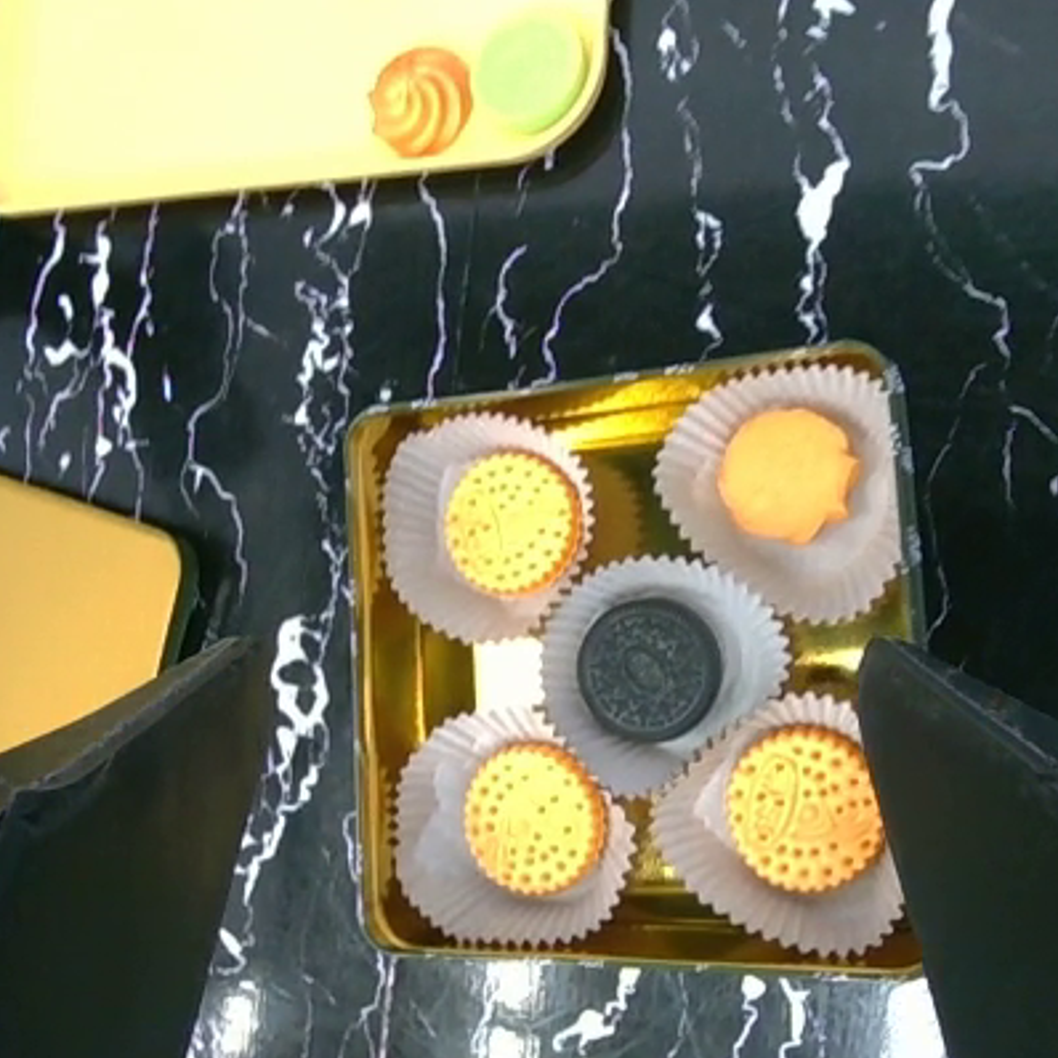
Q1. Compared with the orange waffle cookie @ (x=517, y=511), is the gold tin @ (x=416, y=676) down or up in the picture?
A1. down

Q2. Which direction, right or left, would a robot push the orange tray @ (x=179, y=38) to get it to the orange waffle cookie?
A2. right

Q3. Moving the orange tray @ (x=179, y=38) toward the gold tin @ (x=416, y=676): is that a move to the left or to the right in this view?
A3. right

Q4. Is the orange waffle cookie over 90 millimeters wide?
A4. no

Q5. Toward the orange waffle cookie in the image: is the orange tray @ (x=179, y=38) moved up or down?
A5. down

